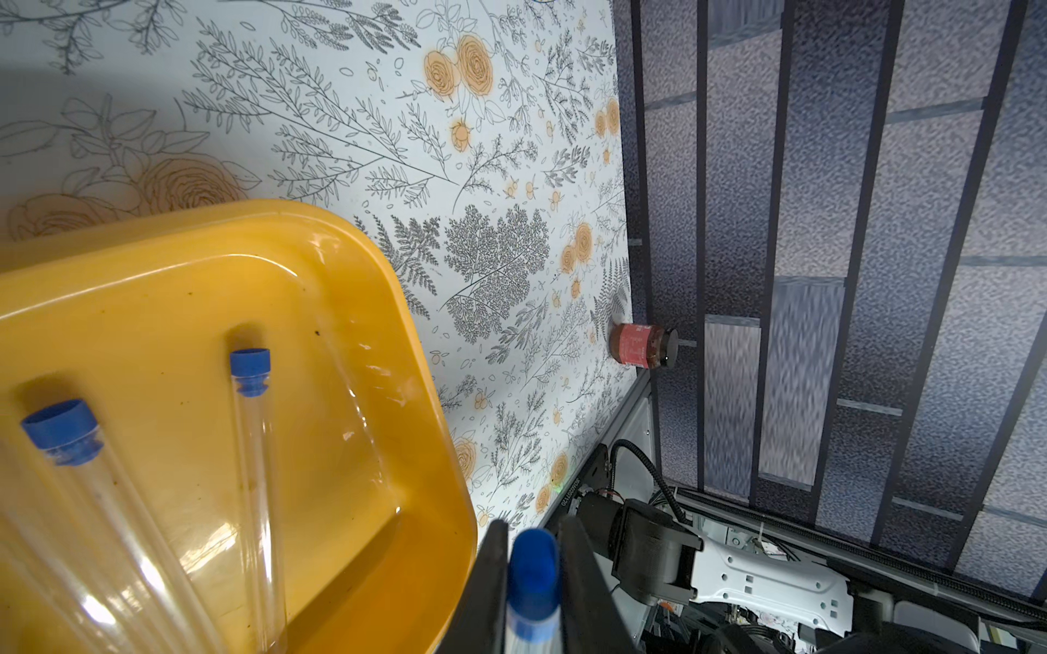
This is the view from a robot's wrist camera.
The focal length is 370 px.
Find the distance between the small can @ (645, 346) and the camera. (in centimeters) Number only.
50.0
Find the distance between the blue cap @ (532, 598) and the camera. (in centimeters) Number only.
8.1
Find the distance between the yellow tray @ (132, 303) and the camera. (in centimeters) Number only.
15.0
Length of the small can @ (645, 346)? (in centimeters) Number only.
9.2
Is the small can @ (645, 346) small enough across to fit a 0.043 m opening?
no
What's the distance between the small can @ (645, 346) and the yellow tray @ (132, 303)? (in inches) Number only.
18.7
